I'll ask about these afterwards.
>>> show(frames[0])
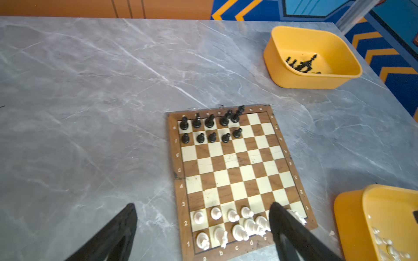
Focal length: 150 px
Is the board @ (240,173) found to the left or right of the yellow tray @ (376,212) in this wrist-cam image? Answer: left
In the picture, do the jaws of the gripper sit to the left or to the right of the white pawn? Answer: left
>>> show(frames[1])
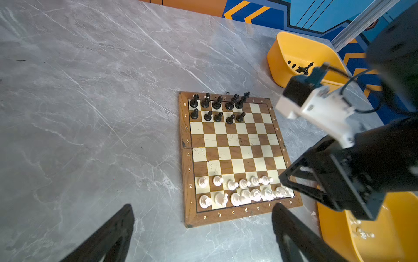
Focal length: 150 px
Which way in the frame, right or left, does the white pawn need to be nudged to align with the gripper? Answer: left
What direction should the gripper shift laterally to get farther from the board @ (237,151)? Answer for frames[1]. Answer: left
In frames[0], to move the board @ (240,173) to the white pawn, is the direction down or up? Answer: down
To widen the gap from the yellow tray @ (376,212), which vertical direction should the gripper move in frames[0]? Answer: up
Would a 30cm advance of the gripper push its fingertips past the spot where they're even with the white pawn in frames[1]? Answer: yep
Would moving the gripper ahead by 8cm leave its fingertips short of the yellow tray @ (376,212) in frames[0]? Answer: yep
